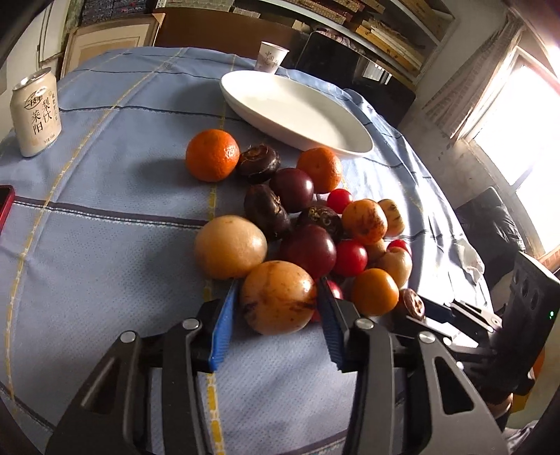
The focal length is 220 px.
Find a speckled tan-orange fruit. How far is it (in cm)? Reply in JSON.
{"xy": [278, 297], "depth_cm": 10.5}
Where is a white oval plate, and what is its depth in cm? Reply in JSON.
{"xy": [297, 112], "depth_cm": 33.4}
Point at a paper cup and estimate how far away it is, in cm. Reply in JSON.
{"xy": [271, 57], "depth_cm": 39.4}
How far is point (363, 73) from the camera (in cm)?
194.4
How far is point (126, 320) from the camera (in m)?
0.096
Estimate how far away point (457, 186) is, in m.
1.085
